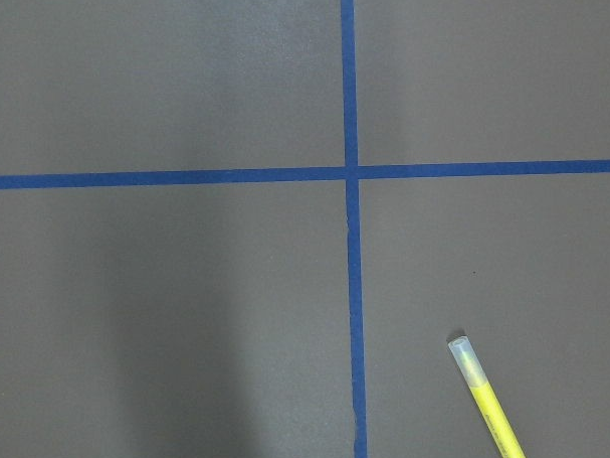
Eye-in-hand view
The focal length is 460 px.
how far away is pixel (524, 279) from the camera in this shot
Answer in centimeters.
36.0 centimeters.
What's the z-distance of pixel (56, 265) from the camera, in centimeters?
34.8 centimeters.
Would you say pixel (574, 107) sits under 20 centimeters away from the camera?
No.
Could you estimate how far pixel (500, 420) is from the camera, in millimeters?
350 millimeters.
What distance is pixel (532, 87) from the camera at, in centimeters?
35.8 centimeters.
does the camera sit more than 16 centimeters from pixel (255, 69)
Yes.
